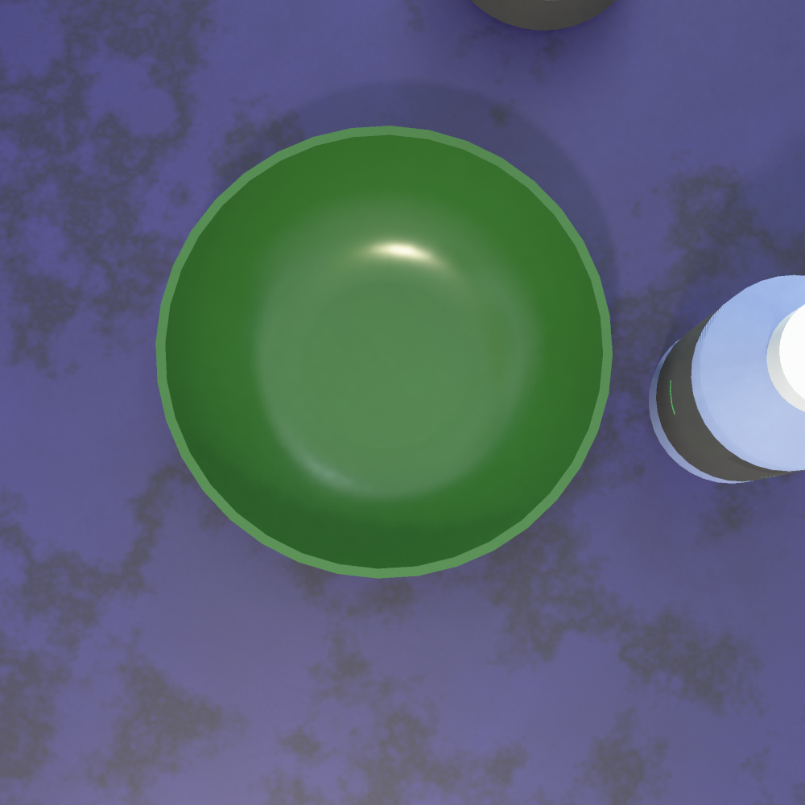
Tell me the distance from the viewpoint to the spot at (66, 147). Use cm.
50

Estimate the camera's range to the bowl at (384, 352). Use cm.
49

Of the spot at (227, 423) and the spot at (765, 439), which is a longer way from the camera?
spot at (227, 423)

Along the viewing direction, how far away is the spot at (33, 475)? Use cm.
49

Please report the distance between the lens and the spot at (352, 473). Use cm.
48

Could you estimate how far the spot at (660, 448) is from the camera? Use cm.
49

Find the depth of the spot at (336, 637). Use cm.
48

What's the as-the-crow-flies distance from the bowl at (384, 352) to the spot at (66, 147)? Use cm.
13

